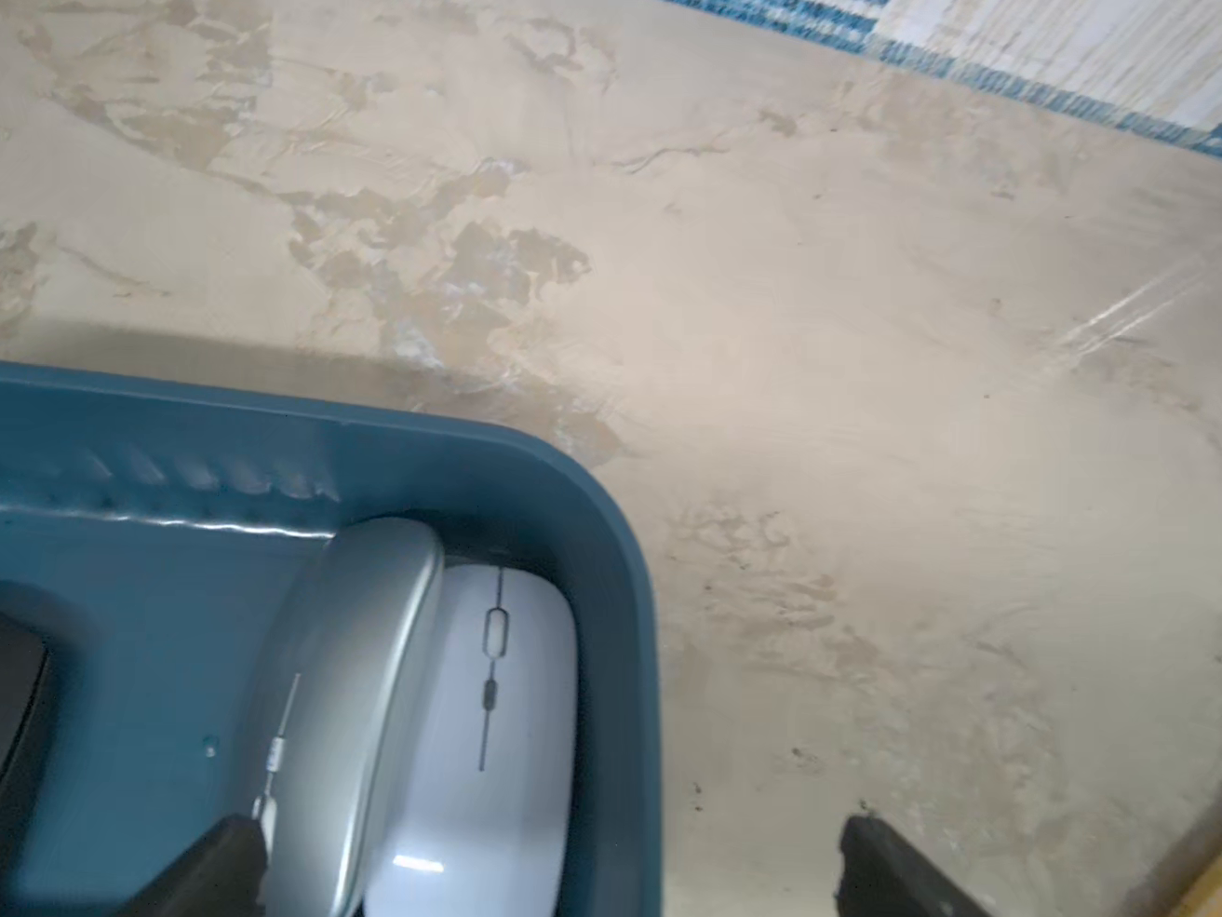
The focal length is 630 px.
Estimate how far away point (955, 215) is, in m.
0.35
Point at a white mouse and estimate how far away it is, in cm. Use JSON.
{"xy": [461, 896], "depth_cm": 17.4}
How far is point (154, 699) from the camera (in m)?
0.20
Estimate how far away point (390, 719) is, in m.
0.17
